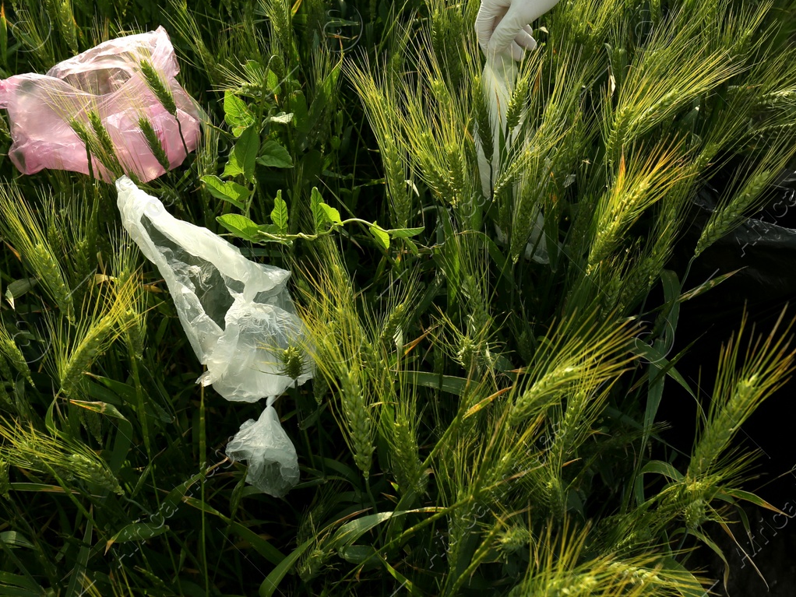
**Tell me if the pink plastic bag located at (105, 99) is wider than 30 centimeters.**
no

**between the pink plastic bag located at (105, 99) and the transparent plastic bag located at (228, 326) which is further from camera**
the pink plastic bag

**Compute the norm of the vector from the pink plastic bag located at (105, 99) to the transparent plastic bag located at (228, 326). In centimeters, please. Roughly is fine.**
33 centimeters

